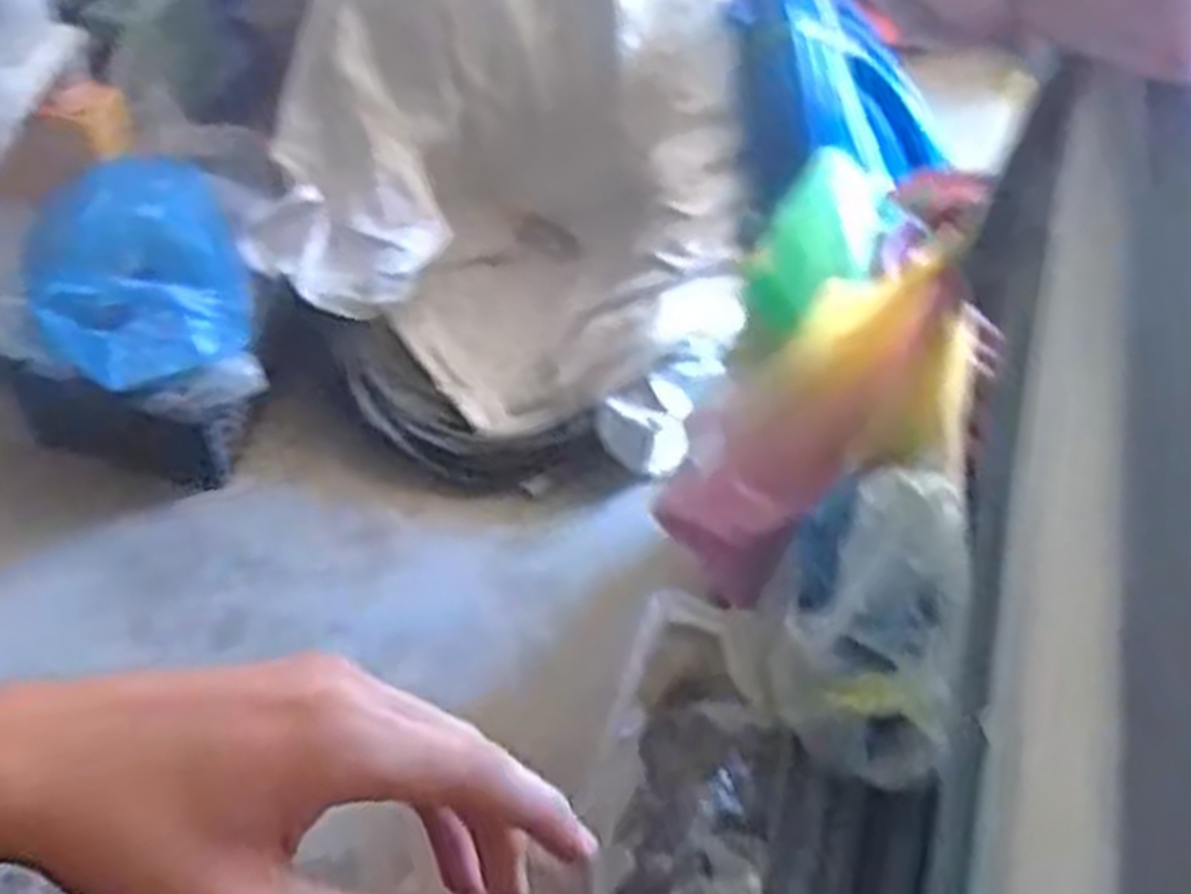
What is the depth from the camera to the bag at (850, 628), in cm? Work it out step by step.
Edge pixels: (884, 466), (884, 790)
Real size across the line of sight ≈ 24.1 cm
Size in pixels = 790 - 466 = 324 px
Focal length ≈ 1290 px
Depth = focal length * real size / size in pixels = 1290 * 24.1 / 324 = 96.0 cm
